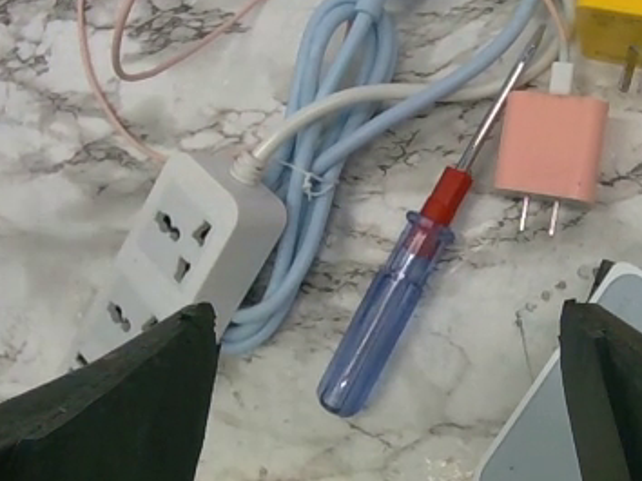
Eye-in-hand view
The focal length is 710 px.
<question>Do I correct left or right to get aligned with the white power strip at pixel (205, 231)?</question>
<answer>Left</answer>
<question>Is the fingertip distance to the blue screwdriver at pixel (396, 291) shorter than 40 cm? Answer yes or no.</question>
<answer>Yes</answer>
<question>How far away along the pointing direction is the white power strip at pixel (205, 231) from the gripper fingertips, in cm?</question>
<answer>About 11.0 cm</answer>
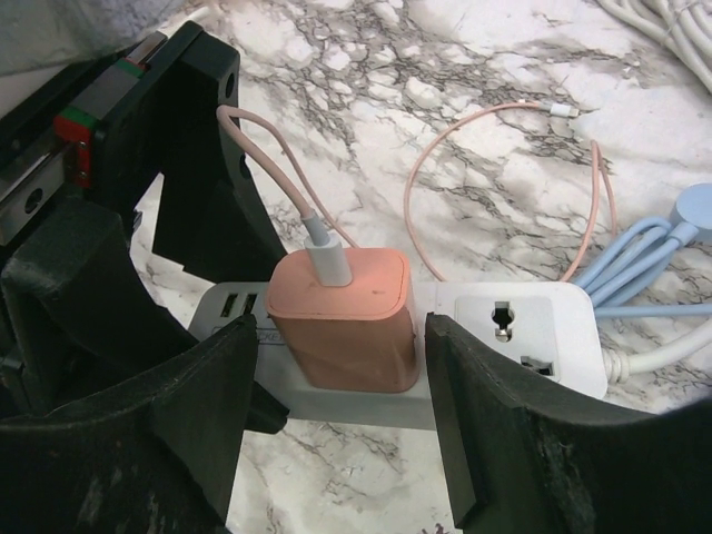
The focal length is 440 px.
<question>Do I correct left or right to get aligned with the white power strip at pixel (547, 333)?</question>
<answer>Right</answer>
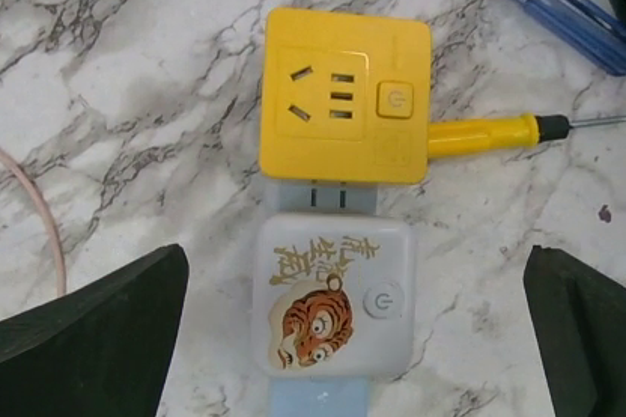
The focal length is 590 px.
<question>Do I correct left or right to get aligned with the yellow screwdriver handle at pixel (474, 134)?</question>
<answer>Right</answer>
